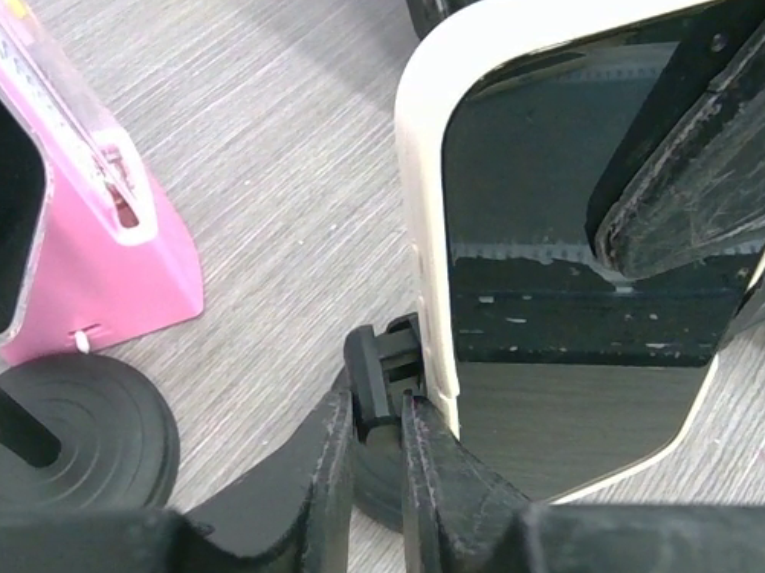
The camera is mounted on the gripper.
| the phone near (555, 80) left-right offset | right 26 mm |
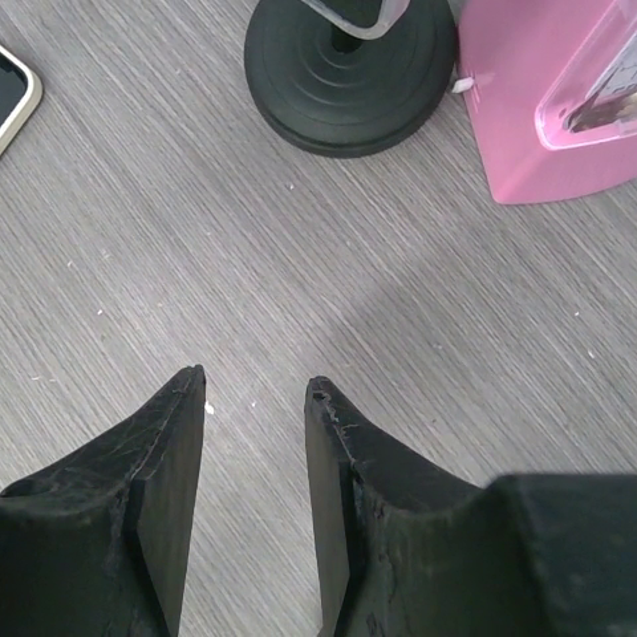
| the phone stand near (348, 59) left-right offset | right 47 mm |
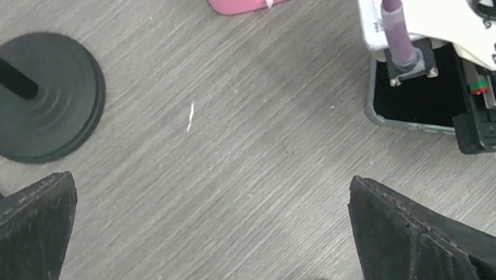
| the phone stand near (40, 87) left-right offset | left 140 mm |
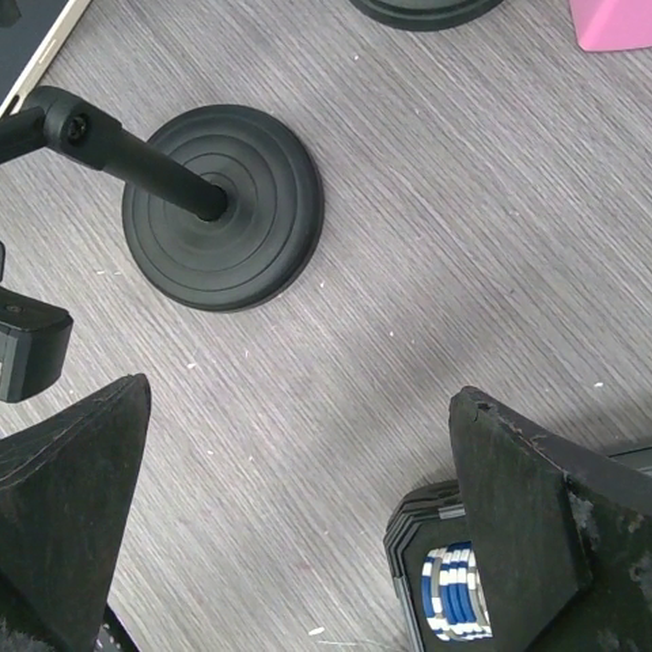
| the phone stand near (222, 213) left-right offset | left 42 mm |
